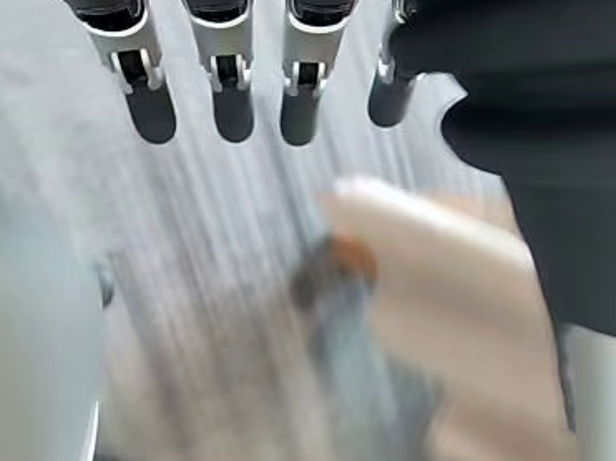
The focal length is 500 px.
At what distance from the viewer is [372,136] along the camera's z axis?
2.298ft

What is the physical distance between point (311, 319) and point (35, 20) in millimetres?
492

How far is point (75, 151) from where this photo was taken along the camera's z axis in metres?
0.555

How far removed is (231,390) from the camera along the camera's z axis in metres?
0.663

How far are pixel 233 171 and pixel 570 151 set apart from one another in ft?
1.920

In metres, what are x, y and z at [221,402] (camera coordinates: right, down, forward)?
(-0.115, 0.228, 0.660)

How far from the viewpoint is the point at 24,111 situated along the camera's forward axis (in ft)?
1.745

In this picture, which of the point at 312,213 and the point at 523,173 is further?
the point at 312,213

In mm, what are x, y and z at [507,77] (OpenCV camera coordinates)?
(24, -19, 63)

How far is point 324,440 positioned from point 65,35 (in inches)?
24.73

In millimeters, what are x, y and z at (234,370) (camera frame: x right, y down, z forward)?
(-98, 187, 662)

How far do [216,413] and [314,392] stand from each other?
0.468 feet

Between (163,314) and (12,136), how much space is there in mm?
267

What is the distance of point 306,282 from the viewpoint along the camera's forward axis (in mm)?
688

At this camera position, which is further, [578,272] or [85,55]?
[85,55]

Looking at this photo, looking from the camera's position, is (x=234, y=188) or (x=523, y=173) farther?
(x=234, y=188)

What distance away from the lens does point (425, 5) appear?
0.210ft

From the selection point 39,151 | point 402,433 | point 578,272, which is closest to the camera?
point 578,272

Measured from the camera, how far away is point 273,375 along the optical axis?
0.686 m

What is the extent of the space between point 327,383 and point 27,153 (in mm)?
493

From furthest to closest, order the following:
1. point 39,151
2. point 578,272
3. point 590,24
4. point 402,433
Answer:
point 402,433
point 39,151
point 578,272
point 590,24

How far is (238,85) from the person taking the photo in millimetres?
166

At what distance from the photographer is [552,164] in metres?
0.064
